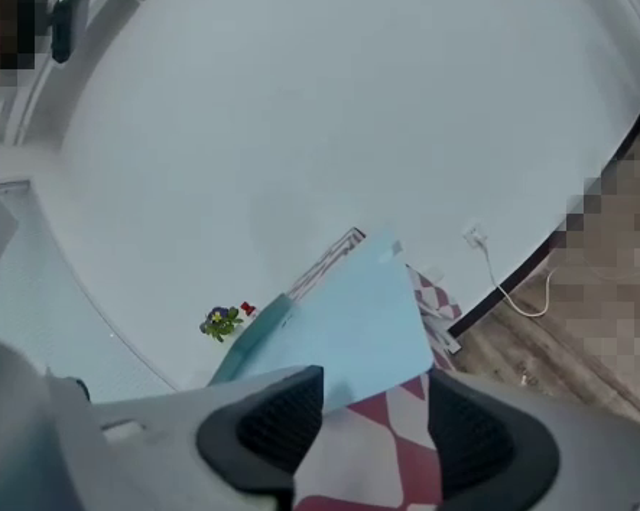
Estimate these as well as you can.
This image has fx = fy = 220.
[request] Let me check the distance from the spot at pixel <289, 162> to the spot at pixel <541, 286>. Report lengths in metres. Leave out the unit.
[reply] 1.192
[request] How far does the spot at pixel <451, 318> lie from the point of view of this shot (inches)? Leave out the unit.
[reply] 28.2
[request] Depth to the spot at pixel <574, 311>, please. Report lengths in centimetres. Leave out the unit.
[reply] 46.3
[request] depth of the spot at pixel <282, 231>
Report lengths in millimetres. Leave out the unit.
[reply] 873
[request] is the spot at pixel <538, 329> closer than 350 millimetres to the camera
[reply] No.
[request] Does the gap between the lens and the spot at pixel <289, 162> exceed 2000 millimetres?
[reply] No.
